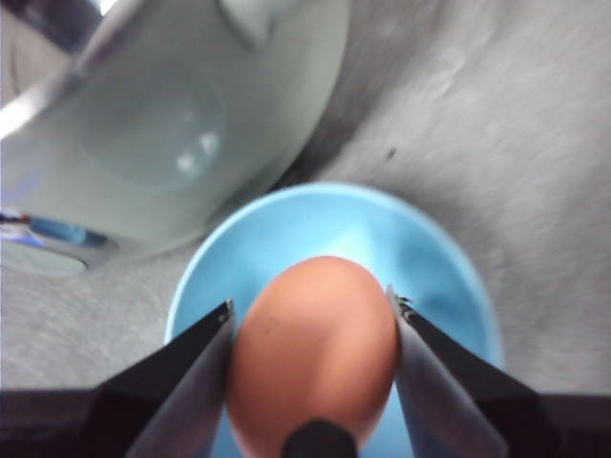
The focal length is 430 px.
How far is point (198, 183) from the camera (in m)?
0.166
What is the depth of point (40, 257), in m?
0.162
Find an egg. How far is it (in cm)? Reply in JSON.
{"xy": [315, 352], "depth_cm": 9.7}
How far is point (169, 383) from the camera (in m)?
0.086
